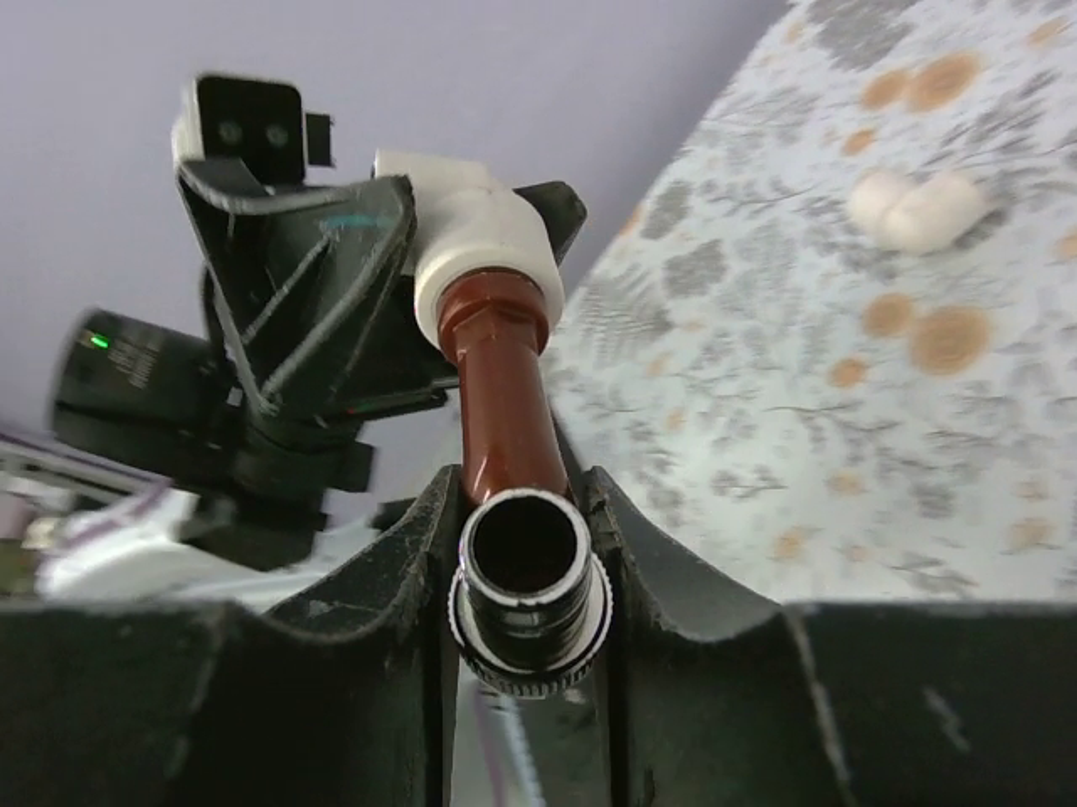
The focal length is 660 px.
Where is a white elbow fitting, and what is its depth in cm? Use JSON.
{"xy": [477, 226], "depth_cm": 15.4}
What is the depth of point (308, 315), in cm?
19.2
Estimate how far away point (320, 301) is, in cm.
18.6
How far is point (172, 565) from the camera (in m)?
0.393
